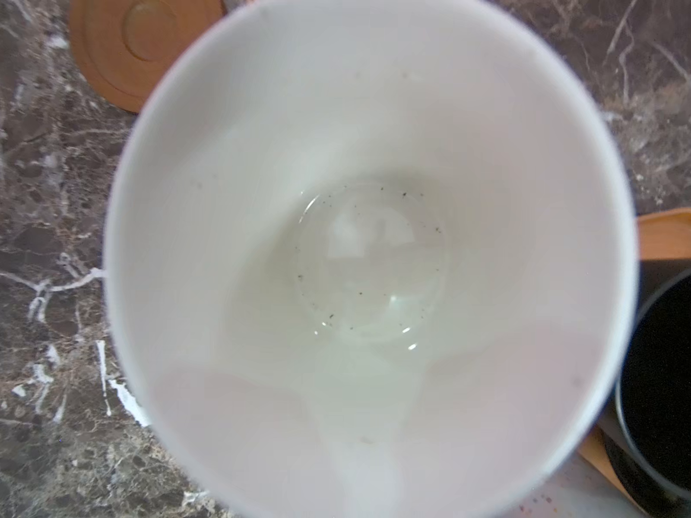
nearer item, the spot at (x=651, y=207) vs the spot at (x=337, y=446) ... The spot at (x=337, y=446).
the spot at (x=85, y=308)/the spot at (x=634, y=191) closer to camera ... The spot at (x=634, y=191).
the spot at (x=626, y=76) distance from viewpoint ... 7.6 inches.
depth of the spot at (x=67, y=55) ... 8.8 inches.
